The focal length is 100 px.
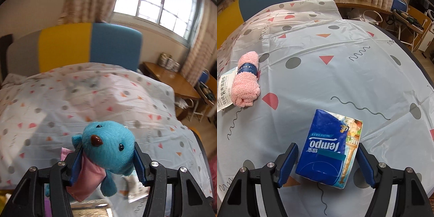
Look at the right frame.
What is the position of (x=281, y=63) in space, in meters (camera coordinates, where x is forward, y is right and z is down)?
(0.177, -0.087, -0.090)

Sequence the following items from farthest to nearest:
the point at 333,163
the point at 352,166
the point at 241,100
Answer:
the point at 241,100 → the point at 352,166 → the point at 333,163

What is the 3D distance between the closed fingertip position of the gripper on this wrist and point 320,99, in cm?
6.2

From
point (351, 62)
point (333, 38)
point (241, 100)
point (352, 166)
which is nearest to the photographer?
point (352, 166)

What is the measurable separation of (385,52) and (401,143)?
193mm

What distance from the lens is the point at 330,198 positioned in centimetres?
9.0

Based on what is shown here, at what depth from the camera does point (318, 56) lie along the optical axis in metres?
0.18

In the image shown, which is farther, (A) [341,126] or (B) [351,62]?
(B) [351,62]

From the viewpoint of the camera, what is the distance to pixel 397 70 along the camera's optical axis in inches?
6.32

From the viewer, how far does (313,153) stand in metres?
0.09

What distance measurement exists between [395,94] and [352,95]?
0.255 ft

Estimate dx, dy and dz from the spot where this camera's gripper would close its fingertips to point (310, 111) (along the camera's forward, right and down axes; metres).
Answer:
(0.012, -0.022, -0.043)

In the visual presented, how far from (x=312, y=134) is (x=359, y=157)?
5.6cm

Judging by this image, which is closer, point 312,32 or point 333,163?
point 333,163

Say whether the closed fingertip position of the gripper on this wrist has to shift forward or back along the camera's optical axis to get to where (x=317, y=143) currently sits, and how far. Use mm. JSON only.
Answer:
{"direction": "back", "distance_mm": 30}

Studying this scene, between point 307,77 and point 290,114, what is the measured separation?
0.07 meters

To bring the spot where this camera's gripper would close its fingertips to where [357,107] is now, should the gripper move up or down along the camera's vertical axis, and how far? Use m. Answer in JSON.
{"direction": "up", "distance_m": 0.048}

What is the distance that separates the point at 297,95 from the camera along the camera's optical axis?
0.15 meters

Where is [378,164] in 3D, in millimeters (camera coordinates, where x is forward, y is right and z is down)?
(69, 45, 47)

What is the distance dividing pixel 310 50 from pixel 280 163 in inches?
7.90

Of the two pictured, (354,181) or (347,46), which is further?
(347,46)

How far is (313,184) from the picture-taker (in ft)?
0.33

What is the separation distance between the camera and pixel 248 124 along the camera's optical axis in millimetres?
136

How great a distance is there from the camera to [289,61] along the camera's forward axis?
0.585 ft

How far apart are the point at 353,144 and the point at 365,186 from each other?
6.6cm

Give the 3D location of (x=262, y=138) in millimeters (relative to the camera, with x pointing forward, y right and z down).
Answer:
(125, -93, 43)

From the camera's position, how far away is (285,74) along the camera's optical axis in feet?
0.54
